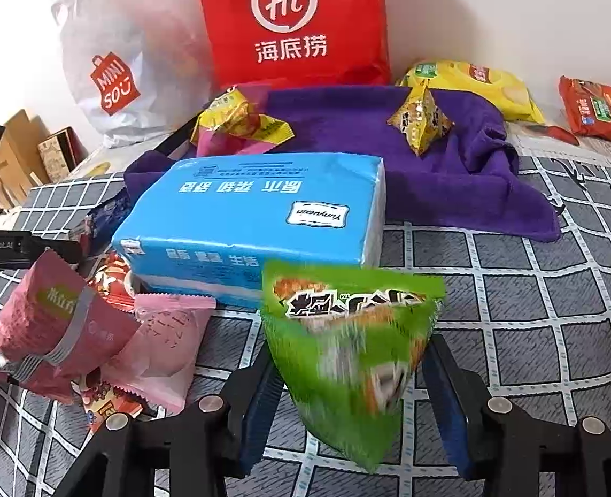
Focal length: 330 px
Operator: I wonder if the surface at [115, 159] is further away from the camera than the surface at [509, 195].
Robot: Yes
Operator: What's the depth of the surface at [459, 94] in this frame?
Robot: Approximately 12 inches
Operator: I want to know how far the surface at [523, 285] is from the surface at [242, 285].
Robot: Approximately 6 inches
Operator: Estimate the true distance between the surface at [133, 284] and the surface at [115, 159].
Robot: Approximately 13 inches
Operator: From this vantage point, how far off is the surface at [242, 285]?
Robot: Approximately 7 inches
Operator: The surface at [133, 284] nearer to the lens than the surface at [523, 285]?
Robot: No
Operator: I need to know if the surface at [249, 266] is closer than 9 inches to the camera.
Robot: Yes
